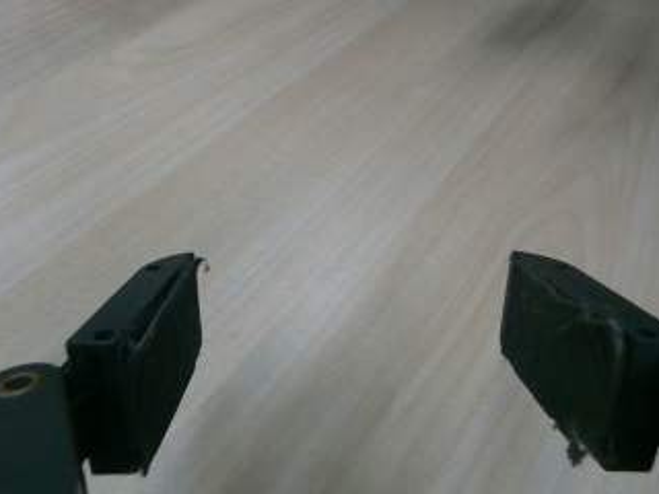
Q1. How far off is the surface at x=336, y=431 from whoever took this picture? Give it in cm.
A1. About 12.0 cm from the camera.

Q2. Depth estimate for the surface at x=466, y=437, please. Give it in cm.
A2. It's 12.4 cm away.

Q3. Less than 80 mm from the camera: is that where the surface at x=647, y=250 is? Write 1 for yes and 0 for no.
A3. 0

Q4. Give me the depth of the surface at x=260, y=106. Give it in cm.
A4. Looks like 18.9 cm.

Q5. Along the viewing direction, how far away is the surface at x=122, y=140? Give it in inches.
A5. 6.7 in or so.

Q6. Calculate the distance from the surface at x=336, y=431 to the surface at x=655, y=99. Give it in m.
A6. Approximately 0.230 m.

